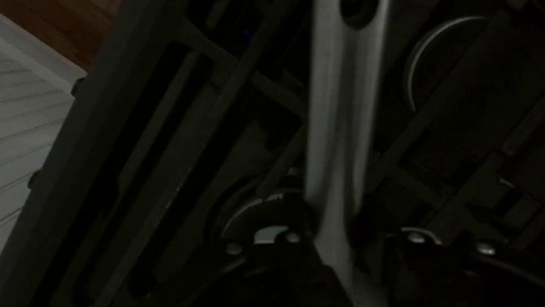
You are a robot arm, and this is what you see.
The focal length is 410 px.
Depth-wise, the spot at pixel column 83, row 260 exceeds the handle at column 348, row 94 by 171 mm.
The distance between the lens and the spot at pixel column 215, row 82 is 258 mm.
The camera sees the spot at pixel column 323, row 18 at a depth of 133 mm.
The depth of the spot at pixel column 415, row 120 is 240 mm.
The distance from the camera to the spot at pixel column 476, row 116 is 276 mm.
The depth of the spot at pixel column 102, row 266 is 316 mm.
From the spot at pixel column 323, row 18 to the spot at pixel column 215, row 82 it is 135 mm.
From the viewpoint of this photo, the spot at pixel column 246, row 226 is 304 mm away.
